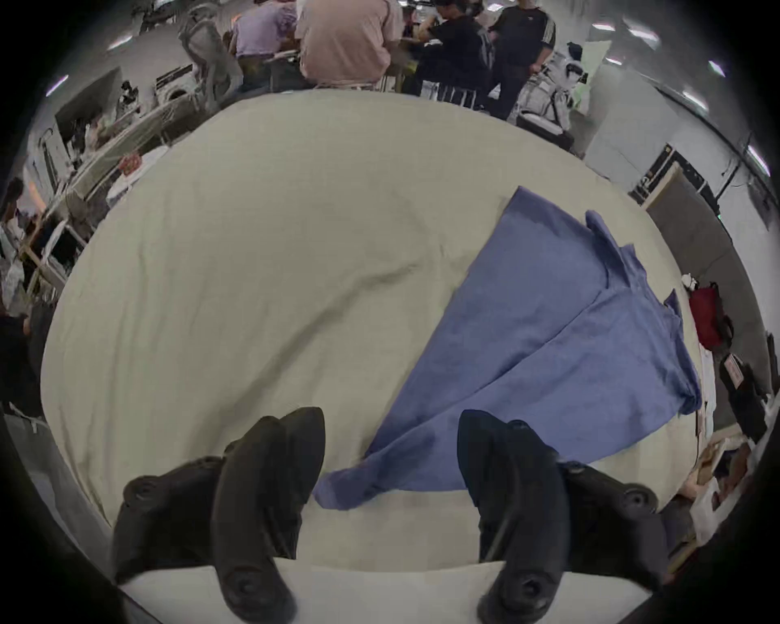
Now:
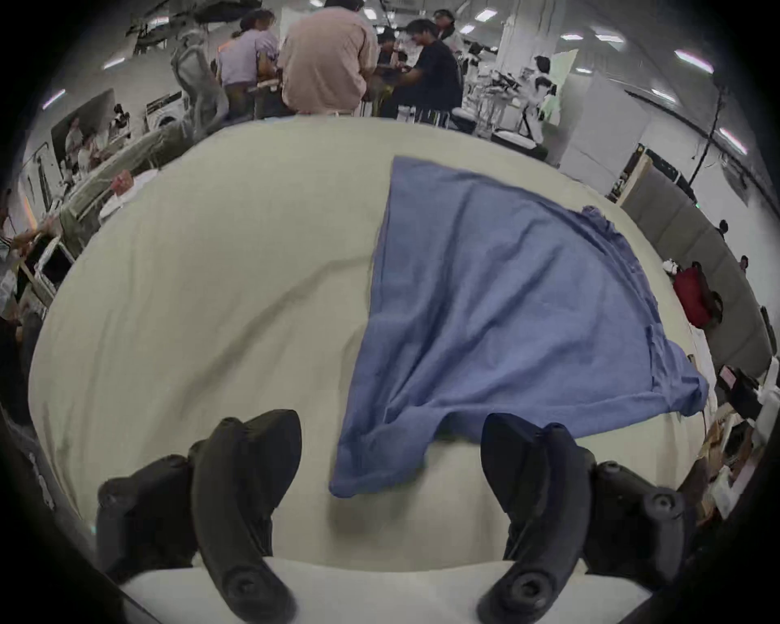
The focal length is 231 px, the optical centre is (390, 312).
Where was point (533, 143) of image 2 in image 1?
[559, 129]
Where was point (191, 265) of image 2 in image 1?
[213, 263]
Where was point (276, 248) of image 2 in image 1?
[306, 248]
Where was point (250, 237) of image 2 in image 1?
[277, 233]
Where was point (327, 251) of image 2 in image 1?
[361, 255]
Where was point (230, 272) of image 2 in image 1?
[258, 274]
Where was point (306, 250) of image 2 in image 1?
[339, 253]
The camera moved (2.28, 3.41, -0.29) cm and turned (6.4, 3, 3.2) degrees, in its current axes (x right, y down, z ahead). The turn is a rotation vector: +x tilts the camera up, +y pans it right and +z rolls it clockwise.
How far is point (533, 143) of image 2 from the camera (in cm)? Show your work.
Match in image 1: (559, 129)
Lens distortion: too large to triangulate
Depth by eye ≈ 194.3 cm
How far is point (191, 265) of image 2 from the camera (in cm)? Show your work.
Match in image 1: (213, 263)
Lens distortion: too large to triangulate
Depth by eye ≈ 19.8 cm
